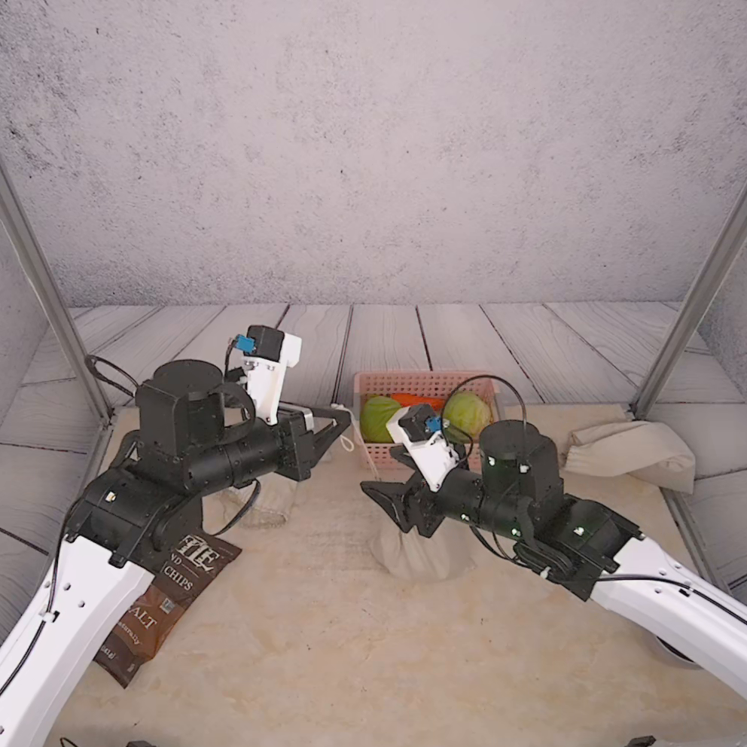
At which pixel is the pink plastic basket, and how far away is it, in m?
(466, 400), 1.136 m
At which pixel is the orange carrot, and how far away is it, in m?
(405, 399), 1.232 m
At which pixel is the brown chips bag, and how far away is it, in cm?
(197, 564), 95.5 cm
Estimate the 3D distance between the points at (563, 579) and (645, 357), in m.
0.85
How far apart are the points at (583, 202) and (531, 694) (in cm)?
78.7
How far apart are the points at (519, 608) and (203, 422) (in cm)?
68.4
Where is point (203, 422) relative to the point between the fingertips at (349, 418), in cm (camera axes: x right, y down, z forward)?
-12.1, 1.1, -15.1
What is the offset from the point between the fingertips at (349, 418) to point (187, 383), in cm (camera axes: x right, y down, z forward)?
-13.3, -1.9, -15.9
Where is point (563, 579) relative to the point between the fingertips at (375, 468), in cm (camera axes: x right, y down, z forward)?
15.9, 9.4, -18.9
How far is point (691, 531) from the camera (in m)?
1.09
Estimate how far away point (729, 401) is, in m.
1.00
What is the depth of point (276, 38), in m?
0.77
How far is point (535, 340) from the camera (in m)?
1.14
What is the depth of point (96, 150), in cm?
87.4
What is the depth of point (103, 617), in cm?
42.9
